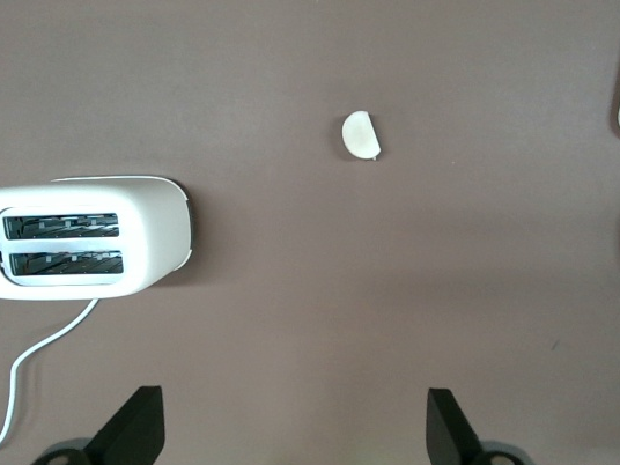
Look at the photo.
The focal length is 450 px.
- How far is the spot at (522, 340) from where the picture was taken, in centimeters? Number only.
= 65.5
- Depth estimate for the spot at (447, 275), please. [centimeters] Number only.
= 64.4
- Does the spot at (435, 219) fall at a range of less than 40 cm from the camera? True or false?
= false
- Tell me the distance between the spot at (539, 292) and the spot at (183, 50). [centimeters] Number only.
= 60.6
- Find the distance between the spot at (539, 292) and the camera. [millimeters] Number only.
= 642
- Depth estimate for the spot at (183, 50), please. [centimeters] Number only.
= 61.2
